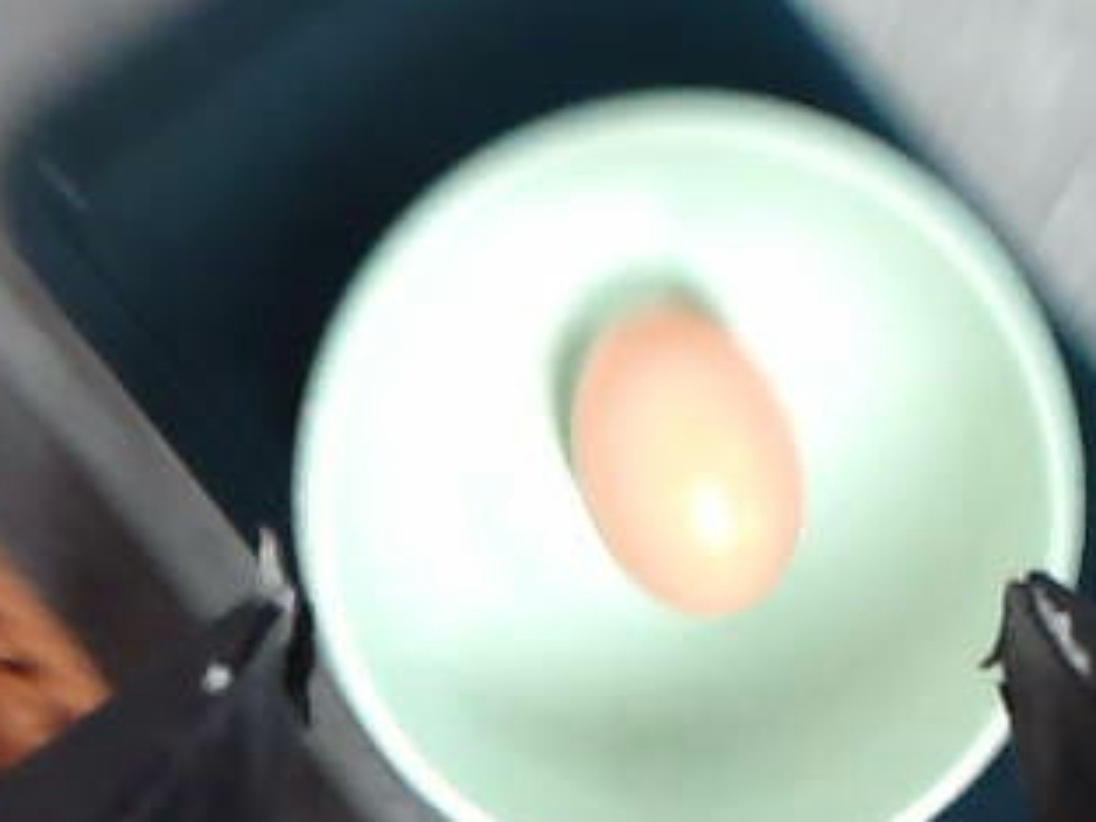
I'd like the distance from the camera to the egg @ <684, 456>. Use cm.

about 30.4cm

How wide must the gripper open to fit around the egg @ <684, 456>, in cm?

about 4.2cm

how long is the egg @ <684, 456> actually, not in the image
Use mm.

about 62mm

